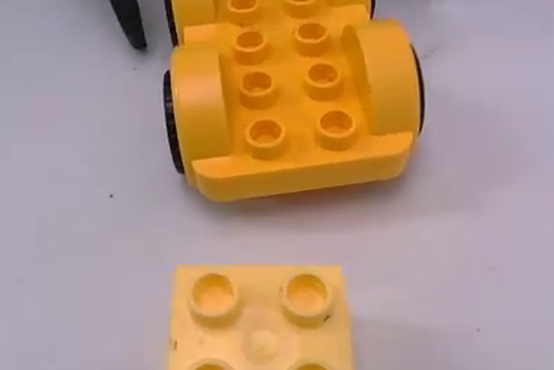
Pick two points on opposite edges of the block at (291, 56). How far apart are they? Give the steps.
Physical span ≈ 5.6 cm
Opposite edges: (168, 73), (409, 41)
Span in the image = √((409 − 168)² + (73 − 41)²) = 243 px
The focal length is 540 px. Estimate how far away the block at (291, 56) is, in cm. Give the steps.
Distance from the camera = focal length × physical span / span in the image = 540 × 5.6 / 243 = 12.4 cm
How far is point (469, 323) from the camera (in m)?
0.12
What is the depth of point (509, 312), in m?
0.12
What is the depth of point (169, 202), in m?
0.14
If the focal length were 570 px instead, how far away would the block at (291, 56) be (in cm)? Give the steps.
Distance from the camera = focal length × physical span / span in the image = 570 × 5.6 / 243 = 13.1 cm
